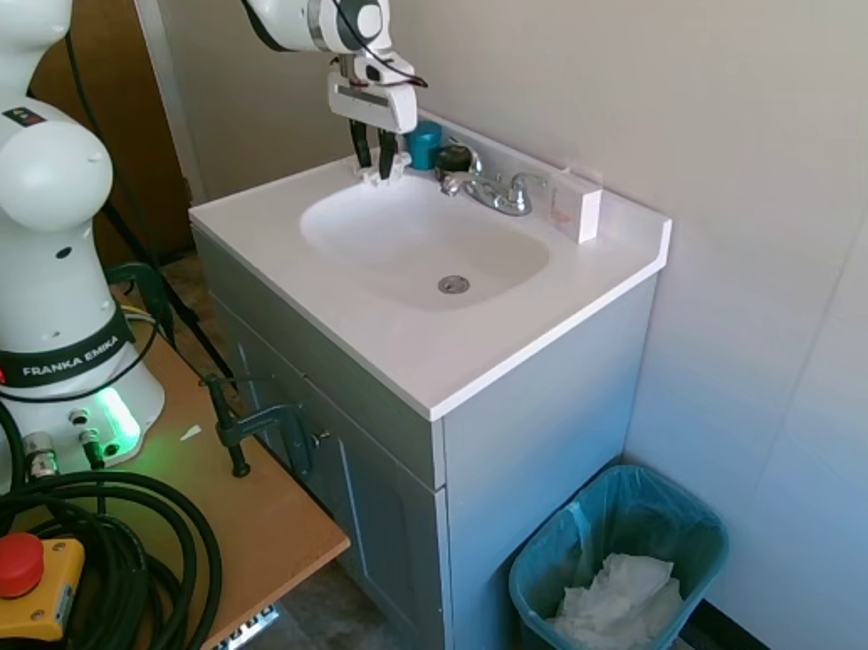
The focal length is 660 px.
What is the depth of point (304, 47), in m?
0.972
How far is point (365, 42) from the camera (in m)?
0.966
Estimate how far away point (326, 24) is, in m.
0.927
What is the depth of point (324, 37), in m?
0.941
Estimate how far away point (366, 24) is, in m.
0.958
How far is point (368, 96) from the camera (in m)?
1.086
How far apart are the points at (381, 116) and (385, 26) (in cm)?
14.0
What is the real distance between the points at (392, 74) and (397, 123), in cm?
7.5
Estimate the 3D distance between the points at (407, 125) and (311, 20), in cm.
20.8
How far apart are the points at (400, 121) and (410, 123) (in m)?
0.021
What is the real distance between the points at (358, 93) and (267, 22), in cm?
18.9
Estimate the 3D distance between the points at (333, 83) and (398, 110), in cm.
17.5
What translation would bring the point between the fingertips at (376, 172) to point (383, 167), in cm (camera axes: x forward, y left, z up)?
-3.9, -2.0, 0.2
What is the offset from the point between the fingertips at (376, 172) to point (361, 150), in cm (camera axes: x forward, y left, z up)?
-0.5, 2.6, 3.8
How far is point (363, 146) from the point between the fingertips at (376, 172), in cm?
5.0
